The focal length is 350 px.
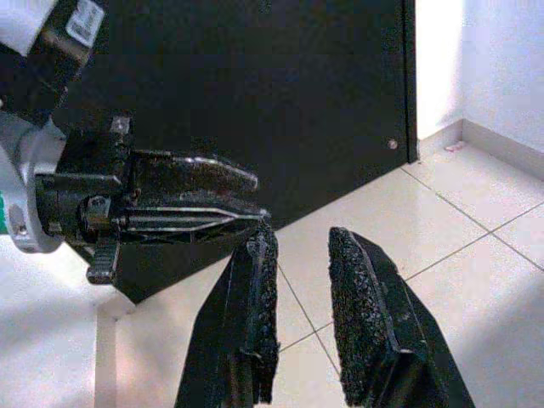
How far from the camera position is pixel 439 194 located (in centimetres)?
105.4

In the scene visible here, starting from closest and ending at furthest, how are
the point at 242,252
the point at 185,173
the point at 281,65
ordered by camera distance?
the point at 242,252, the point at 185,173, the point at 281,65

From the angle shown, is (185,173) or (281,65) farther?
(281,65)

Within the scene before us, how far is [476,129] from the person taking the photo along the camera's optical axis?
1.101 meters

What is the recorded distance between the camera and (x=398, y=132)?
1.077 meters

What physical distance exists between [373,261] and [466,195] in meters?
1.088

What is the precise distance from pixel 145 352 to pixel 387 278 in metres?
1.079

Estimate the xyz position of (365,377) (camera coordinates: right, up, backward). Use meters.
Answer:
(0.019, -0.038, -0.071)

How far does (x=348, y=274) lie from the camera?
0.283ft

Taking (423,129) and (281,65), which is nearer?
(281,65)

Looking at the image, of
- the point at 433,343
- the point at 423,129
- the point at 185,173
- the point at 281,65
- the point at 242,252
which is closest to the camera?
the point at 433,343

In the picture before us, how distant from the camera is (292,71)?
88.8cm

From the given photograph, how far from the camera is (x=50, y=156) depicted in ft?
0.476

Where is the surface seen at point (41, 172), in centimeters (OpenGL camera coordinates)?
(-9.8, 1.0, -14.2)

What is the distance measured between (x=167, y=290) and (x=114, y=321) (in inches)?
7.51

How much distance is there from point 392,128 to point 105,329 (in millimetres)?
1090

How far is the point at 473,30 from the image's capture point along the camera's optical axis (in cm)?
97.0

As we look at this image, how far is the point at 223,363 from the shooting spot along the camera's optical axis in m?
0.066

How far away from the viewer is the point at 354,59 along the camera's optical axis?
92.0 cm

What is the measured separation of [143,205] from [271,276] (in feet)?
0.309

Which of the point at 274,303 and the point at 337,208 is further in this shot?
the point at 337,208

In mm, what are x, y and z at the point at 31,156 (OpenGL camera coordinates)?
(-100, 17, -140)

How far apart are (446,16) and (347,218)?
0.641 meters
